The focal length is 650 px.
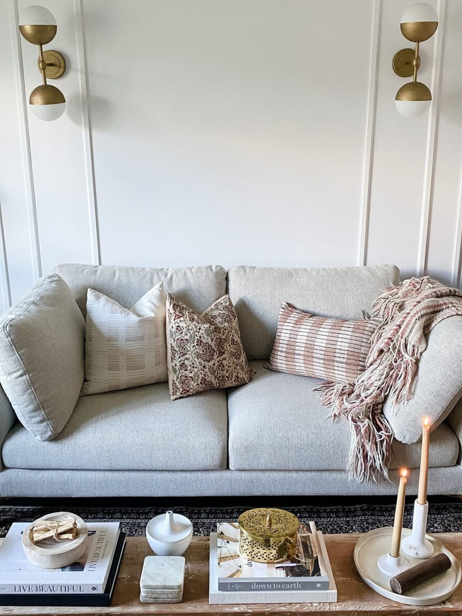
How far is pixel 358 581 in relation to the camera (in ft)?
5.17

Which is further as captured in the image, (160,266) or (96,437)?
(160,266)

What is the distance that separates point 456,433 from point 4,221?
211 centimetres

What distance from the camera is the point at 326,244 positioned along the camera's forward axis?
2994 mm

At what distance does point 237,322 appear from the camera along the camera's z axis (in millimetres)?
2661

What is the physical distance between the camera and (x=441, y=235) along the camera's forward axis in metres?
3.00

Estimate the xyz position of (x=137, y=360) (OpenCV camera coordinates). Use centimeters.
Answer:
(-35, 20, 247)

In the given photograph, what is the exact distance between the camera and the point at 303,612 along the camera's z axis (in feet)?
4.88

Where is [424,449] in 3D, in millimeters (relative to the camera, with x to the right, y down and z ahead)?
(444, 322, 1509)

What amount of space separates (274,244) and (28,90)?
128 cm

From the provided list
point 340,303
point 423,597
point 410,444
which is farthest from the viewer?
point 340,303

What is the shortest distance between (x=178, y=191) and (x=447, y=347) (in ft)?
4.63

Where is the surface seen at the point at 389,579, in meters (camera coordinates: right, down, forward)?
(0.37, 0.63, 1.56)

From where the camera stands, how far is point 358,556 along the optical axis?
1638 mm

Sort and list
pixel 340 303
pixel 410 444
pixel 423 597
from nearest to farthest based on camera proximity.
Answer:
pixel 423 597 → pixel 410 444 → pixel 340 303

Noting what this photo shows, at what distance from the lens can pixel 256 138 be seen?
2860 mm

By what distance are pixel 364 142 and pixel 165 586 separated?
2.07 m

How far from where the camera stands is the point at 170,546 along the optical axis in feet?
5.25

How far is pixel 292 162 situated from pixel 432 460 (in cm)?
140

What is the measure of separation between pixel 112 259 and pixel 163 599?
1.79 m

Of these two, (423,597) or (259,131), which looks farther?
(259,131)

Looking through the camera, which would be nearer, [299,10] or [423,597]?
[423,597]

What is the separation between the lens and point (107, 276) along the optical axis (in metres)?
2.72
